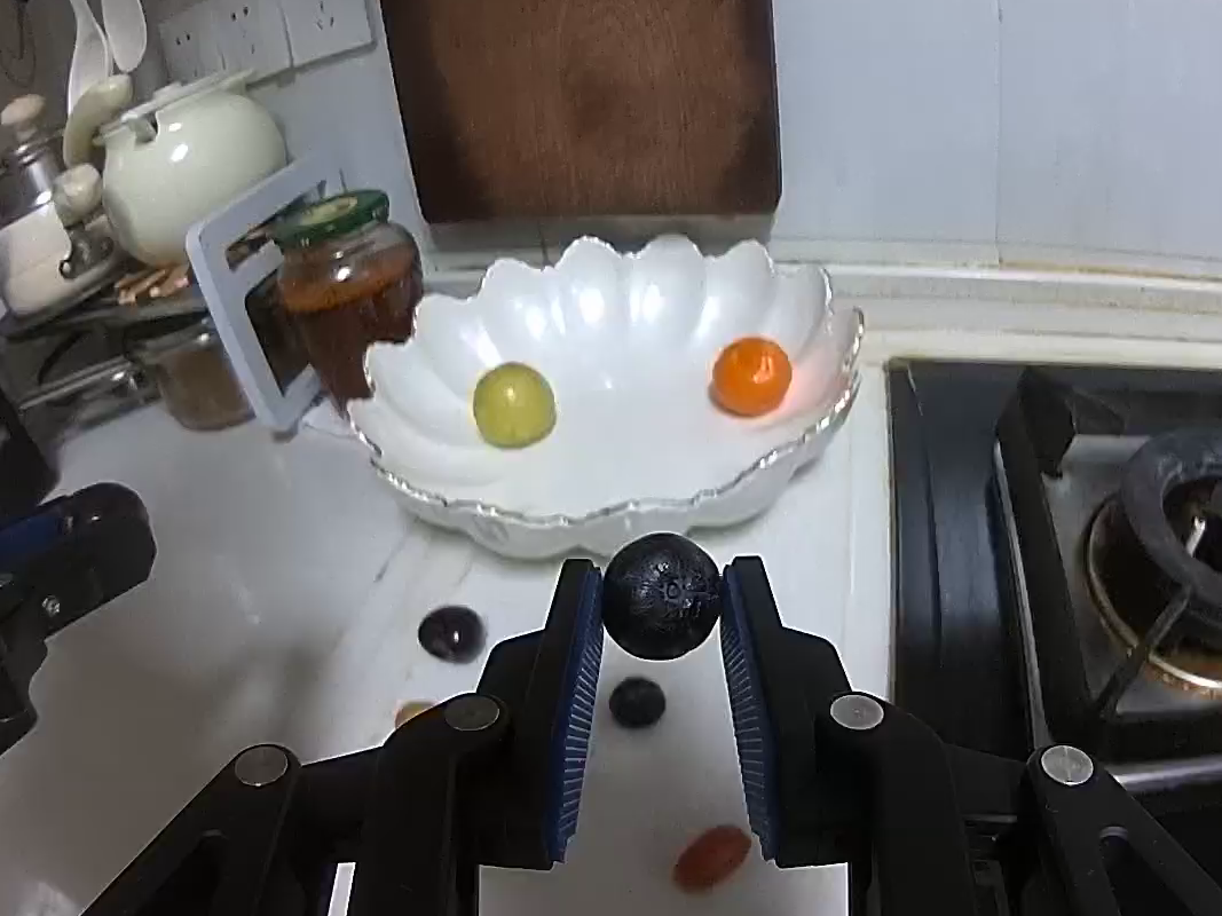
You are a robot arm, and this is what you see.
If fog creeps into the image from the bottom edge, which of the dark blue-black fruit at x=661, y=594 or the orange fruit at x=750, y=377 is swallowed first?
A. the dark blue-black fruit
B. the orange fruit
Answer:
A.
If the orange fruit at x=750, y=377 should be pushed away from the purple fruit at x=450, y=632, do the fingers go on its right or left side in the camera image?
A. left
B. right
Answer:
A.
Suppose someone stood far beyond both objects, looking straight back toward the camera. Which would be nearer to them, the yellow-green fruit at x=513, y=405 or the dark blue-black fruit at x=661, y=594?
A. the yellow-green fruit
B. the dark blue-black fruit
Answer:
A.
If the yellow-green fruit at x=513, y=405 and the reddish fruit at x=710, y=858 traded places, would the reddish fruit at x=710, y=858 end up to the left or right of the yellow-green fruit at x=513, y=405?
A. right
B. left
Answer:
B.
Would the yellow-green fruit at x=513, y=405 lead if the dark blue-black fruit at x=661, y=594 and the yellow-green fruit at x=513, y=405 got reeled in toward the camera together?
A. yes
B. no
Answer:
B.
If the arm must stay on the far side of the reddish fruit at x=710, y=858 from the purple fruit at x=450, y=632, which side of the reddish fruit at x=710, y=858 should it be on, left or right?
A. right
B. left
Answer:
A.
